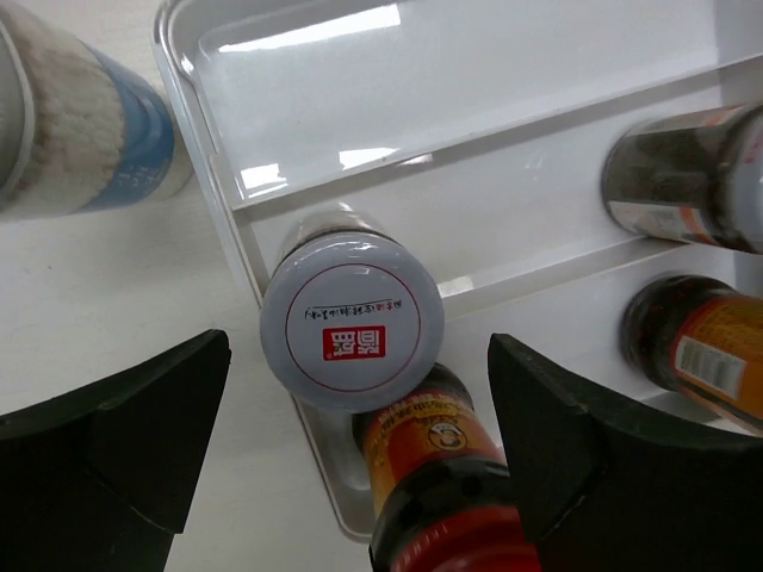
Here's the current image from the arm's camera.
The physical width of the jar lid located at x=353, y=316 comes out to 5.9 centimeters.
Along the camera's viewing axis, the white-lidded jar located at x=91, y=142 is 12.7 centimeters out.
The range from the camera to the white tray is 23.5 centimeters.
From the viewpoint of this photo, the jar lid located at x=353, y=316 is 15.1 centimeters away.
